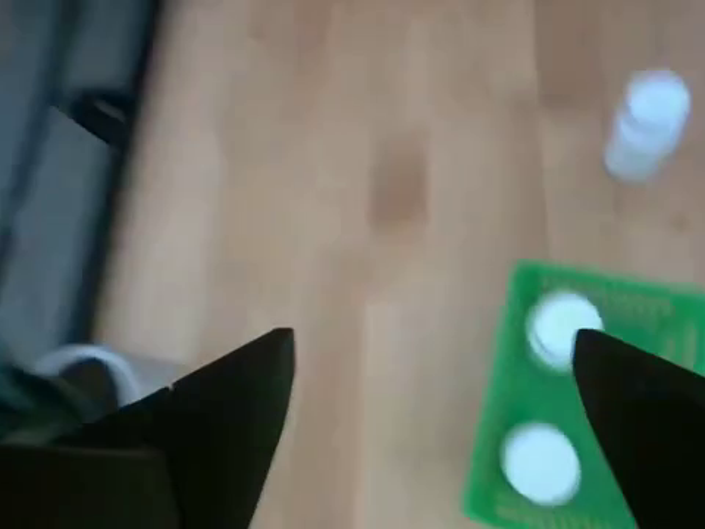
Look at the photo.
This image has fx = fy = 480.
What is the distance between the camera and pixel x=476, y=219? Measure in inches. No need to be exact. 14 inches
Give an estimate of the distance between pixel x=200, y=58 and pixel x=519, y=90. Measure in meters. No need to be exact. 0.34 meters
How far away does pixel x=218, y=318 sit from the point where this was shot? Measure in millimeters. 407 millimeters
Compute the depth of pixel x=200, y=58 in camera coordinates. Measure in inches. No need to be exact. 21 inches
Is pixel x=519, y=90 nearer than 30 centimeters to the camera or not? nope
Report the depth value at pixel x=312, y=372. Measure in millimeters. 364 millimeters
